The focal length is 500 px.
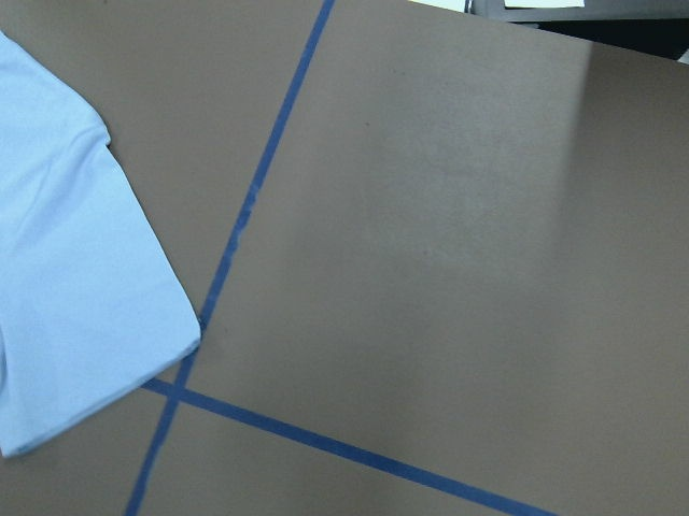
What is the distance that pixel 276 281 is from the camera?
1.341ft

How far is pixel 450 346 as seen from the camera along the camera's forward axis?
0.388 metres

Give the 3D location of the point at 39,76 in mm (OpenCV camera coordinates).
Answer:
(-292, -171, 472)

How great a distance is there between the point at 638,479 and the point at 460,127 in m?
0.306

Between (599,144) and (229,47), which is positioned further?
(229,47)

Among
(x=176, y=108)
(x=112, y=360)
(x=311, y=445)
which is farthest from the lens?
(x=176, y=108)

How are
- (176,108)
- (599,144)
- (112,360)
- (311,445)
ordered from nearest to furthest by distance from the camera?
(311,445) < (112,360) < (599,144) < (176,108)

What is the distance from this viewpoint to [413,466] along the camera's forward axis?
0.366 meters

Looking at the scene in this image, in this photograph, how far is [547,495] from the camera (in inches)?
14.03

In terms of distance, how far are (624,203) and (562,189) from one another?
0.051m

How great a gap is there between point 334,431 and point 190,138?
283 mm

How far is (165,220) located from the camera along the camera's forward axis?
429mm

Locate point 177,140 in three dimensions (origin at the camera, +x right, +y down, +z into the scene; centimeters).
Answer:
(-15.2, -10.5, 44.9)

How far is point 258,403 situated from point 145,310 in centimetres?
12.2

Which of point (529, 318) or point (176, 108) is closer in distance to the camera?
point (529, 318)

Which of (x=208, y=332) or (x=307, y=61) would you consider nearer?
(x=208, y=332)

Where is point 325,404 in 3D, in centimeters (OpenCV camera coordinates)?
(-1.5, 11.4, 38.1)

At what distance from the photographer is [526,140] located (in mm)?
431

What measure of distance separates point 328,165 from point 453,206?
113 millimetres

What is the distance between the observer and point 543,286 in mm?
397

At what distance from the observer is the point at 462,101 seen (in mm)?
443

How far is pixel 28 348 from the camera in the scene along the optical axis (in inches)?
15.92
